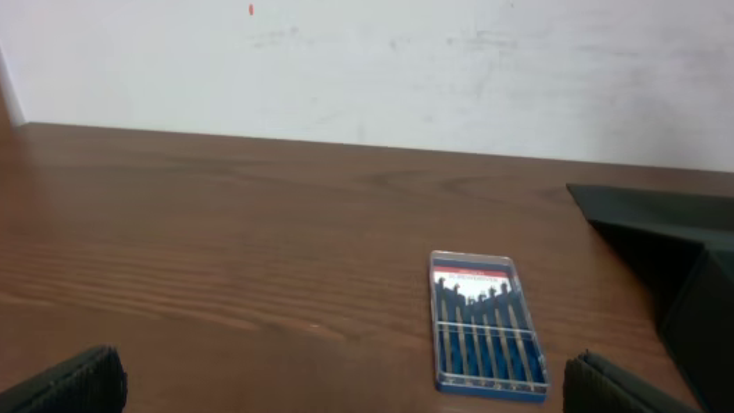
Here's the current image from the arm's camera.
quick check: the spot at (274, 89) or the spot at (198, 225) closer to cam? spot at (198, 225)
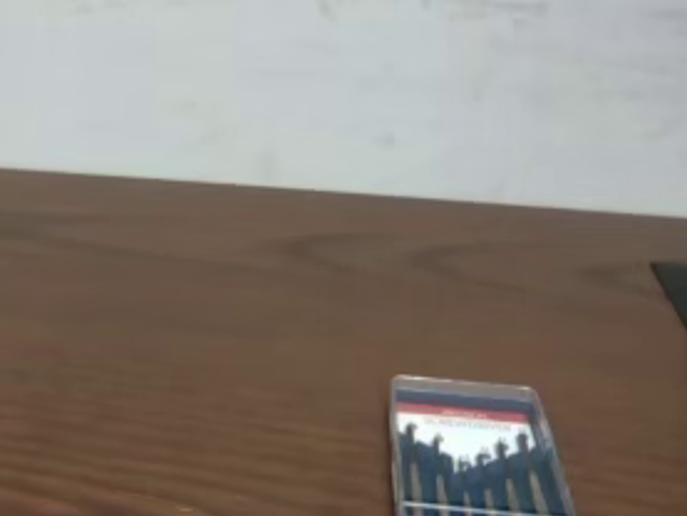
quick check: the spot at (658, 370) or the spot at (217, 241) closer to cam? spot at (658, 370)
